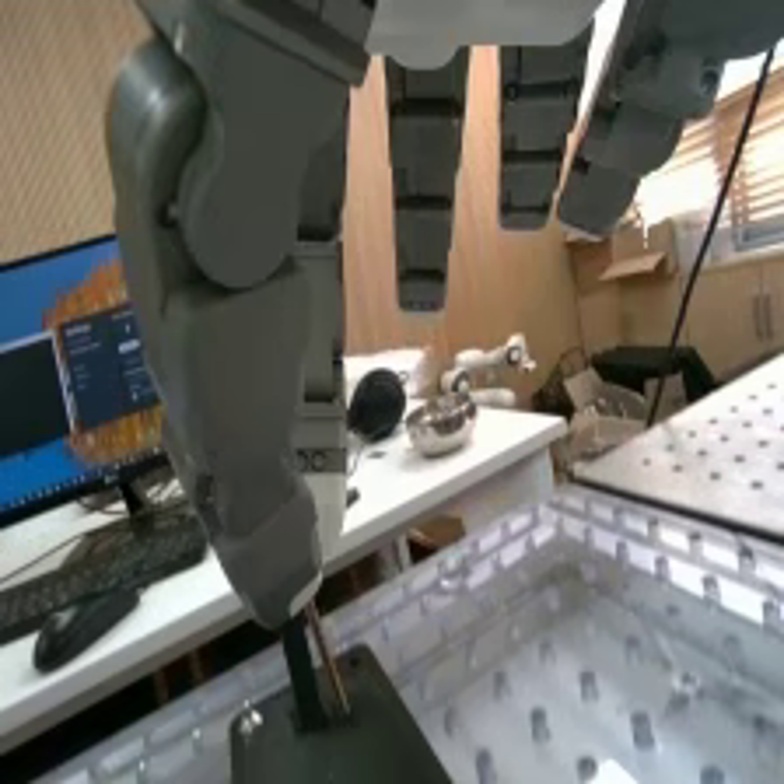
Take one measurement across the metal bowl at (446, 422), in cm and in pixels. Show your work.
True size ~ 10.8 cm
Edge pixels: (411, 440), (474, 409)
Size in pixels = sqrt((474 - 411)**2 + (440 - 409)**2) = 70 px
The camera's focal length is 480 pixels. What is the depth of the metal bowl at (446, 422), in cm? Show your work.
Depth = focal length * true size / size in pixels = 480 * 10.8 / 70 = 74.1 cm
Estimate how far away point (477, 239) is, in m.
2.97
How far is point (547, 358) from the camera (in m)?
3.24
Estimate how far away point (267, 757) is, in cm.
19.0
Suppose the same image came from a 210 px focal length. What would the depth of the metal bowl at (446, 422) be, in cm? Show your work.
Depth = focal length * true size / size in pixels = 210 * 10.8 / 70 = 32.4 cm
